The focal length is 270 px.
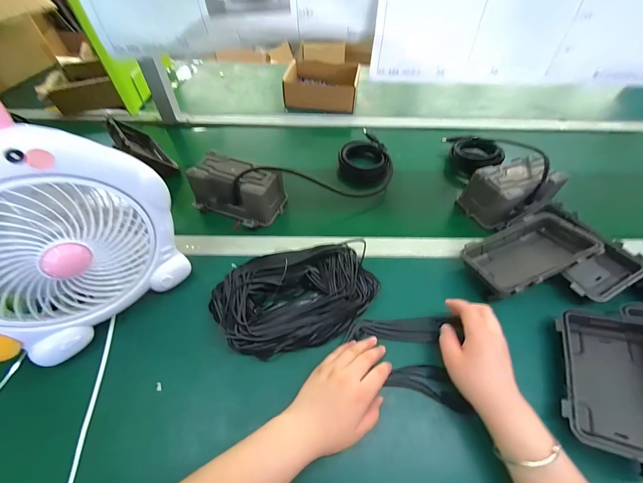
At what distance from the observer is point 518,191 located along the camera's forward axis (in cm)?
49.4

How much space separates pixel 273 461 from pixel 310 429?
0.148 feet

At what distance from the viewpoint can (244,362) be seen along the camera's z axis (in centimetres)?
37.0

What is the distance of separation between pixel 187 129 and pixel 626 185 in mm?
2286

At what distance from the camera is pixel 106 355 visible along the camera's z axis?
379mm

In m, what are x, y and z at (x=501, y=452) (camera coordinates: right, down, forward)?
(0.189, 0.222, 0.290)

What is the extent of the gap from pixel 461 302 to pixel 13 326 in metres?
0.546

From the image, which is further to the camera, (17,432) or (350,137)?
(350,137)

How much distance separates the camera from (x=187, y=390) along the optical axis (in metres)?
0.356

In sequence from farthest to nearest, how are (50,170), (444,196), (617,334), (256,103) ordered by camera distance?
(256,103) > (444,196) > (617,334) > (50,170)

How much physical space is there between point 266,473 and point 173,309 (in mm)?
255

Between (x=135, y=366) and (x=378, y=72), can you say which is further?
(x=135, y=366)

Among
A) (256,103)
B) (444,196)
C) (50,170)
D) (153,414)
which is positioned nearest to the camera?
(50,170)

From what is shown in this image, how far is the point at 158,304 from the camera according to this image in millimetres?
415

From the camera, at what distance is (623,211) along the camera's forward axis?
1706 millimetres

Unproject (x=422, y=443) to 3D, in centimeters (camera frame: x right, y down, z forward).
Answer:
(11.9, 23.7, 32.5)

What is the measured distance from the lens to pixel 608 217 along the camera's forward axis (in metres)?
1.821

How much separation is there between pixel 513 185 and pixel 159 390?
63.8 cm

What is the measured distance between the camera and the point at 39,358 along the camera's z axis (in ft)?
1.118

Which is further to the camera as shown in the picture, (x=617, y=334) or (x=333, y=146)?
(x=333, y=146)

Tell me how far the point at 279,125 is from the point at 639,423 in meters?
0.898

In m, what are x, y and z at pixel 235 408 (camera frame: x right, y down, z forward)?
(-0.108, 0.209, 0.344)

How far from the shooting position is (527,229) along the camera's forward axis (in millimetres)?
483
